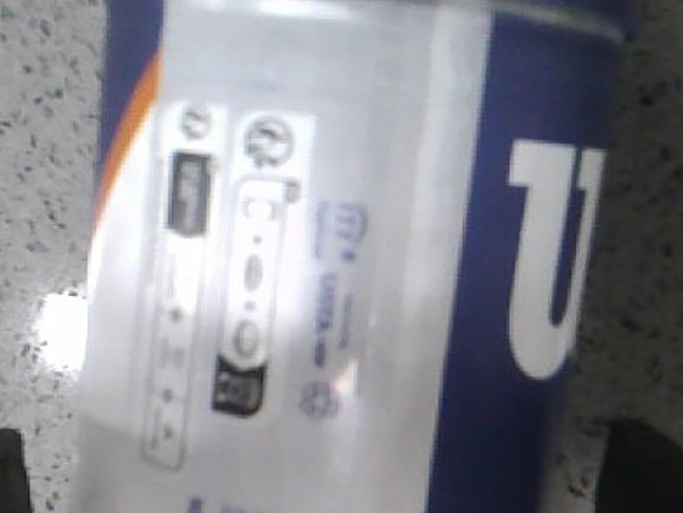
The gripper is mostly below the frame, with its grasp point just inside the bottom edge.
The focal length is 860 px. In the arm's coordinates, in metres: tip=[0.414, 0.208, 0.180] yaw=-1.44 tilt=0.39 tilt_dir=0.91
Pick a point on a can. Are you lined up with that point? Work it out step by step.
Can: pixel (361, 72)
Going straight down, the gripper lands at: (337, 491)
Offset right in the image ≈ 0.008 m
Offset up in the image ≈ 0.054 m
Image right, in the arm's axes = (cos(yaw), sin(yaw)) = (cos(-1.44), sin(-1.44)) = (0.130, -0.991)
Image up, in the arm's axes = (-sin(yaw), cos(yaw)) = (0.991, 0.130)
Move = offset right × image right + offset up × image up = 0.008 × (0.130, -0.991) + 0.054 × (0.991, 0.130) = (0.055, -0.001) m
New position = tip + move = (0.414, 0.208) + (0.055, -0.001) = (0.469, 0.207) m
Length of the move = √(0.055² + (-0.001)²) = 0.055 m
Lined up (within 0.02 m)? 0.055 ≥ 0.02, so no
